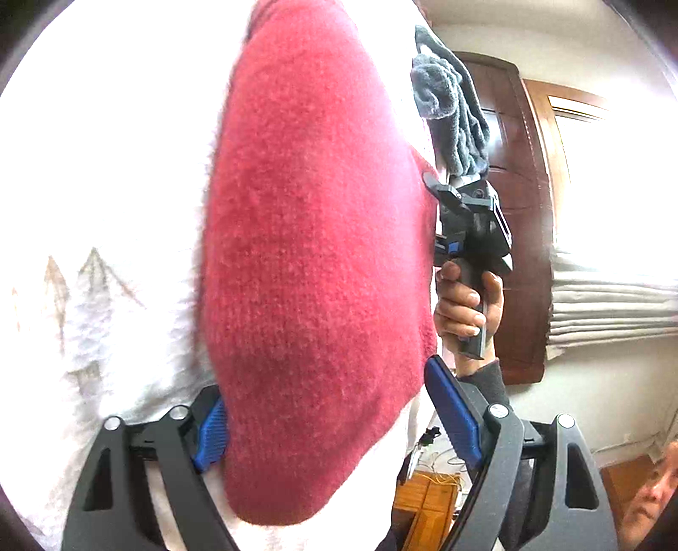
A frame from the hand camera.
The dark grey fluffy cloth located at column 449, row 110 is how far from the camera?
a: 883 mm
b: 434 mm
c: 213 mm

b

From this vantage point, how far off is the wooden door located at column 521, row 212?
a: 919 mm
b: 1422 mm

a

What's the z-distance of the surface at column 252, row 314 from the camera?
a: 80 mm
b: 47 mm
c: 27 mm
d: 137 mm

a

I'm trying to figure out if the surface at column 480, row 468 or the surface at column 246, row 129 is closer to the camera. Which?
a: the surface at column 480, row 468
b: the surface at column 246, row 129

a

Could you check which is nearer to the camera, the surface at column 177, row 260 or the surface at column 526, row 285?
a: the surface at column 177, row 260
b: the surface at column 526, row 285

a

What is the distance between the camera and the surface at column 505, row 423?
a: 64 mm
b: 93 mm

a

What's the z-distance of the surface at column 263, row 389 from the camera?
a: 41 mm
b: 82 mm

b

